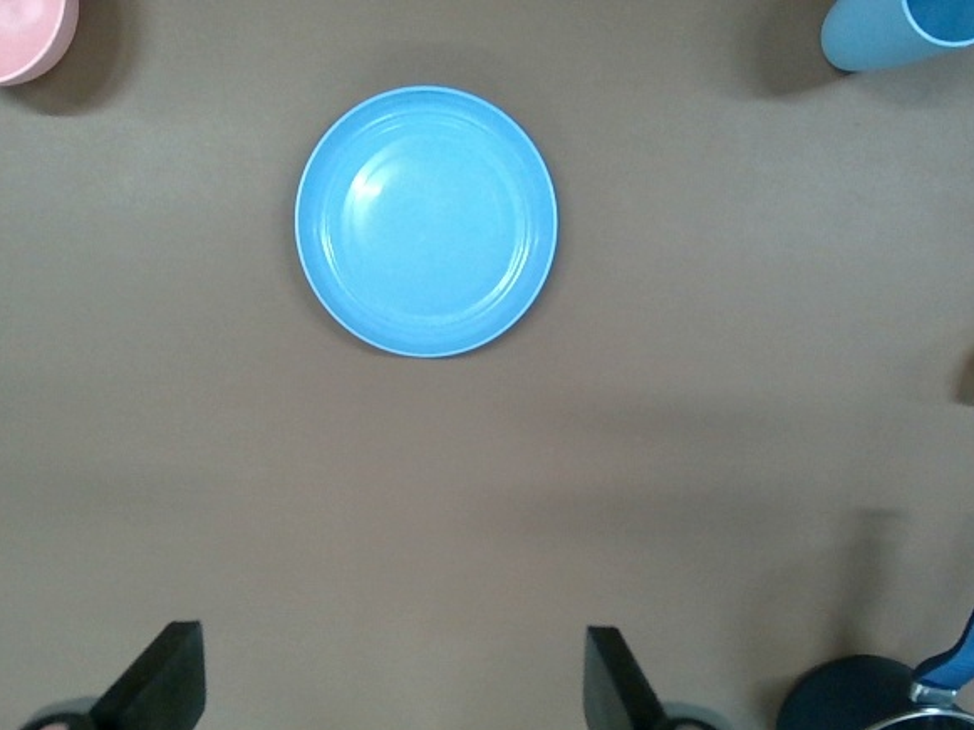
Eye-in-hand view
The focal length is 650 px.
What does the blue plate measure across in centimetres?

19.9

